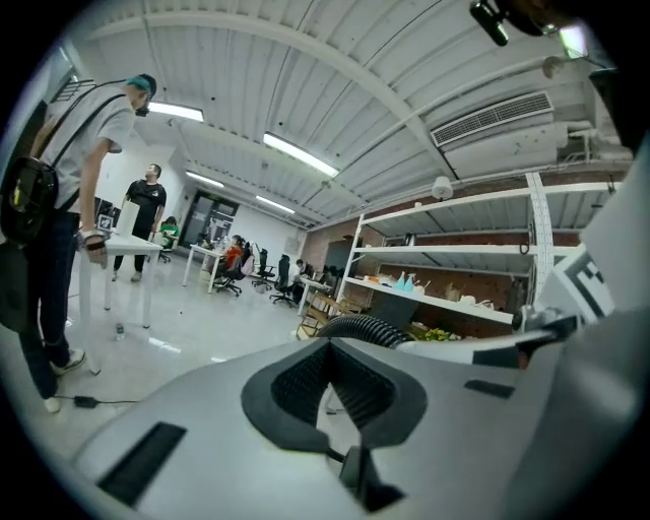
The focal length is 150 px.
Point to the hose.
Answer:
(365, 328)

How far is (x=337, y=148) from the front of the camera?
7.142 ft

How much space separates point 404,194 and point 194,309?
3.665 meters

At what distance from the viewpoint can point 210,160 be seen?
3.118m

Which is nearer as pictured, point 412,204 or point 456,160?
point 456,160

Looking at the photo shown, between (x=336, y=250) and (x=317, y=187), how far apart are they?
65.89 inches

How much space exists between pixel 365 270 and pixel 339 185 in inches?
76.14

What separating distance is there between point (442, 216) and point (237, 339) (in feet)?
8.511

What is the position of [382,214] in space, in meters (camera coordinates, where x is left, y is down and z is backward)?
(-1.105, -0.914, -2.980)

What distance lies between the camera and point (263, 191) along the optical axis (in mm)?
4322

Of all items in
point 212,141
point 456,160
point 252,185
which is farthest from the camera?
point 252,185

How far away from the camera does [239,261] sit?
2909 millimetres

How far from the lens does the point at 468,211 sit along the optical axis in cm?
107.9

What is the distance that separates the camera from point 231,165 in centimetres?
324.1

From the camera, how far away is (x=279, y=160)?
2.697 metres

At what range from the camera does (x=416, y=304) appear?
1.088 meters

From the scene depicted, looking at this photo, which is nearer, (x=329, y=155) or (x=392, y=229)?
(x=392, y=229)

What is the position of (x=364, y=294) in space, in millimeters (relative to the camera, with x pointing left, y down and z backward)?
(-622, 606, -2598)
